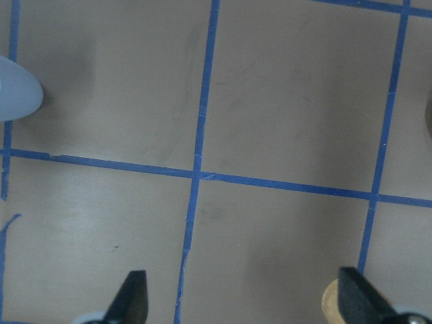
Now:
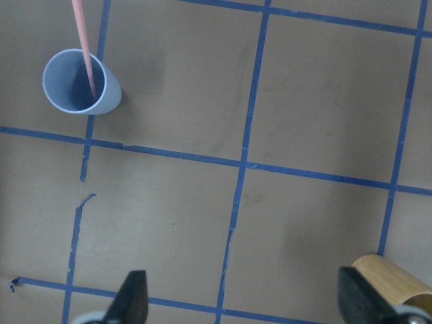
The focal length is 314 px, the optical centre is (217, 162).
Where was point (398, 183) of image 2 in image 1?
[380, 192]
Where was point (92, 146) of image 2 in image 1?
[12, 158]
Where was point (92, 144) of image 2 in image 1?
[12, 155]
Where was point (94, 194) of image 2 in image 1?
[19, 215]
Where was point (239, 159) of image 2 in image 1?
[191, 169]
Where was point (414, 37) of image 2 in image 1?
[399, 15]
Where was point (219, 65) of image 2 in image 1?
[162, 55]
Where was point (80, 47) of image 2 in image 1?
out of view
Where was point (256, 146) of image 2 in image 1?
[211, 153]
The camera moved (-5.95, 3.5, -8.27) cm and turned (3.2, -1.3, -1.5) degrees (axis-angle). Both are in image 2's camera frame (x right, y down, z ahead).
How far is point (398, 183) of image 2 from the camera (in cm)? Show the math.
Match in image 1: (380, 192)
Lens distortion: small
With the camera's turn undone = (380, 192) rotated by (-3.2, 1.3, 1.5) degrees = (389, 215)
Shift in y = 215 - 183 = 32 px
Pixels from centre = 215 - 162 = 53 px
Depth = (focal length * move down - pixels from centre * move ahead) / shift = (314 * 3.5 - 53 * (-8.27)) / 32 = (1099 - (-438.31)) / 32 = 1537.31 / 32 = 48.0 cm
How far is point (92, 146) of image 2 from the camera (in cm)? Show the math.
Match in image 1: (12, 158)
Lens distortion: small
With the camera's turn undone = (12, 158) rotated by (-3.2, 1.3, 1.5) degrees = (22, 170)
Shift in x = 22 - 92 = -70 px
Pixels from centre = 22 - 217 = -195 px
Depth = (focal length * move right - pixels from centre * move ahead) / shift = (314 * (-5.95) - (-195) * (-8.27)) / (-70) = (-1868.3 - 1612.65) / (-70) = -3480.95 / (-70) = 49.7 cm
